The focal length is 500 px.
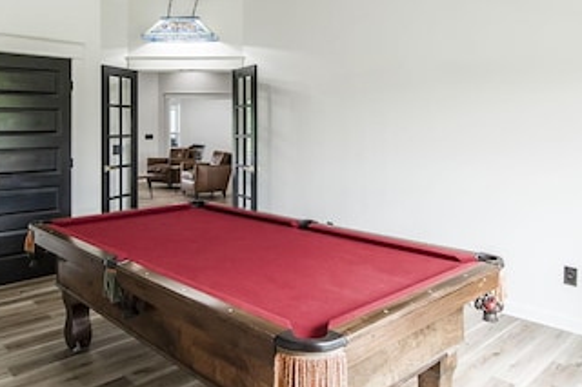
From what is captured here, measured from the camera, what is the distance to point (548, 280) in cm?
351

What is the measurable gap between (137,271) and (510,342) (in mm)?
2404

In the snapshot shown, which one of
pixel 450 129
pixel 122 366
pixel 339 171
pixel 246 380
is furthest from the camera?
pixel 339 171

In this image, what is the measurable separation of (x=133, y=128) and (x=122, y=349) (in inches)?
111

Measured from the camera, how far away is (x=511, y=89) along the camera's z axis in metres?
3.46

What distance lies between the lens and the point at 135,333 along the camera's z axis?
7.30 ft

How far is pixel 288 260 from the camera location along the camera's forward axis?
2.24 metres

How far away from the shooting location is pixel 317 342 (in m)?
1.37

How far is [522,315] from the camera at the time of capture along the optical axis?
366cm

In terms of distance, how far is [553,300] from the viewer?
11.5ft

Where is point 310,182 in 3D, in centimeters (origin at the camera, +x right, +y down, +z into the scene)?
(18, -14, 507)

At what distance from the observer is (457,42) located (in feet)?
12.2

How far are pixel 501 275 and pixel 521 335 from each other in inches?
58.9

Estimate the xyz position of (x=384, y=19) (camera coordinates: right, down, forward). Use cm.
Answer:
(80, -151, 416)

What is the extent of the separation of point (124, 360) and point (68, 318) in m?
0.42

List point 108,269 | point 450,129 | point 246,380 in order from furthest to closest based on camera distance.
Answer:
point 450,129 > point 108,269 > point 246,380

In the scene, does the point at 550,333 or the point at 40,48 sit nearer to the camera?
the point at 550,333

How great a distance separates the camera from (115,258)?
2.19 metres

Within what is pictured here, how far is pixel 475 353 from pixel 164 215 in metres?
2.05

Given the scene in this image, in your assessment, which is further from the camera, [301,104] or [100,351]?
[301,104]

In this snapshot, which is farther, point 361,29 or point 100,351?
point 361,29

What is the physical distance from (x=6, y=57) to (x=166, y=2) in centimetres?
205

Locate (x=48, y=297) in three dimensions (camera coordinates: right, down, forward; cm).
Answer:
(-190, 78, 404)
